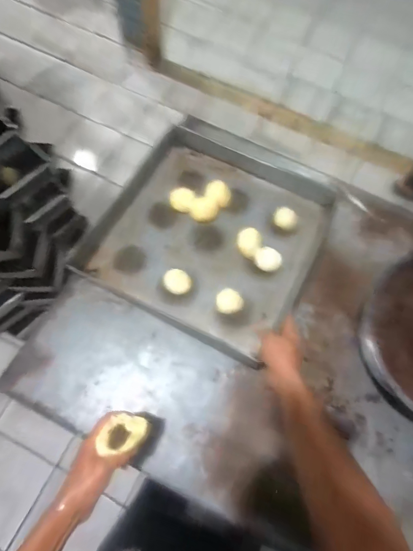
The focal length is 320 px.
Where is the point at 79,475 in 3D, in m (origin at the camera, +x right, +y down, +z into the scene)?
(-0.182, 0.286, 0.462)

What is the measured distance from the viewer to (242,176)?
817 mm

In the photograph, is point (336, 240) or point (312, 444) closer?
point (312, 444)

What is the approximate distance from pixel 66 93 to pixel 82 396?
195.6 cm

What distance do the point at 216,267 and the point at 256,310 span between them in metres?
0.130

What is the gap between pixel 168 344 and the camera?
692mm

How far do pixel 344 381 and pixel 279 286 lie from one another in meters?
0.241

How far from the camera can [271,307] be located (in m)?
0.683

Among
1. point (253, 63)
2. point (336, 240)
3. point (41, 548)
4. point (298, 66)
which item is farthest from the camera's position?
point (253, 63)

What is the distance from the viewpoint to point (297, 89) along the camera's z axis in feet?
6.997

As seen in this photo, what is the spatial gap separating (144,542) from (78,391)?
0.991 feet

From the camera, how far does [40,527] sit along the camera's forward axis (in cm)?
41.8

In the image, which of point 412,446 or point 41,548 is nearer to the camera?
point 41,548

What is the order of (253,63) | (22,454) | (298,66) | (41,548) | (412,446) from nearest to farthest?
(41,548) → (412,446) → (22,454) → (298,66) → (253,63)

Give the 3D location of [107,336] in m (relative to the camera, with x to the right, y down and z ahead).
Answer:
(-0.212, 0.132, 0.697)

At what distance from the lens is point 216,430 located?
2.148 feet

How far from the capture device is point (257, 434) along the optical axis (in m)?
0.630

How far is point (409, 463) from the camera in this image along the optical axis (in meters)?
0.629

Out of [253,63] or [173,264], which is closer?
[173,264]

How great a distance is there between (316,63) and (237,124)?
771mm

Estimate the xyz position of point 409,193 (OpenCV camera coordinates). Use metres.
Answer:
(1.123, -0.451, 1.786)

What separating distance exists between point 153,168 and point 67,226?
0.427 m

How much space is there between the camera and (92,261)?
751 mm
